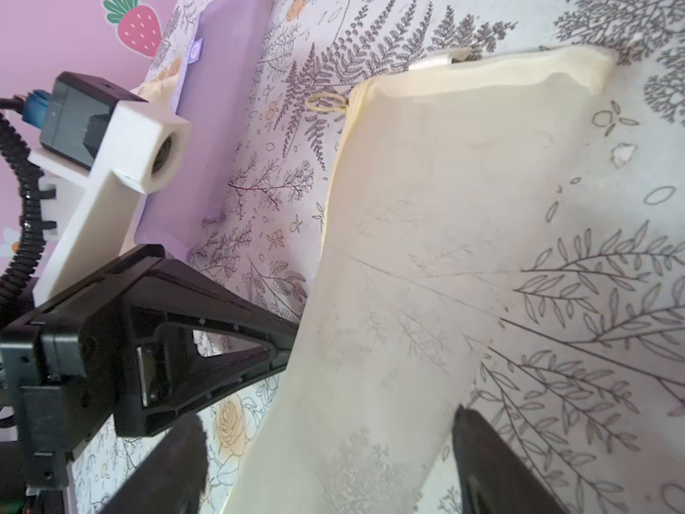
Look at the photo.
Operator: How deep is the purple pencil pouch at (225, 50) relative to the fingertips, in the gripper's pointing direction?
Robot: 28.0 centimeters
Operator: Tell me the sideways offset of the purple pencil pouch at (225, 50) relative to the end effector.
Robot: 8.7 centimeters left
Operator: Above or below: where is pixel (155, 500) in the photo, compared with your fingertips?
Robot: below
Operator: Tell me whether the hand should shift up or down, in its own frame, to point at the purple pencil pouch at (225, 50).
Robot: up
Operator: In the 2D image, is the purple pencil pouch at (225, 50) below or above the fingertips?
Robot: above
